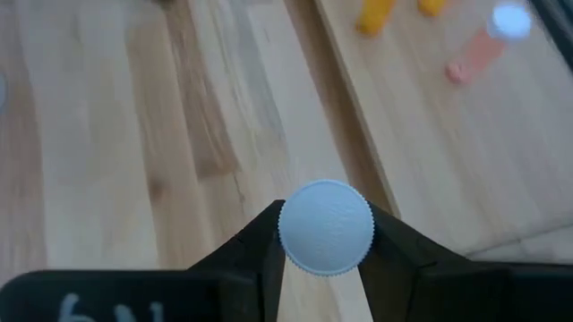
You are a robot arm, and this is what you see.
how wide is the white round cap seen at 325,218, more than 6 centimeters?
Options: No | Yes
No

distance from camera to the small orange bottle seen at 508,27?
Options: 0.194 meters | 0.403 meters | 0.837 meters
0.194 meters

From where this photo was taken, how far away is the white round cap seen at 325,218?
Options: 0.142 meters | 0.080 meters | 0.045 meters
0.080 meters

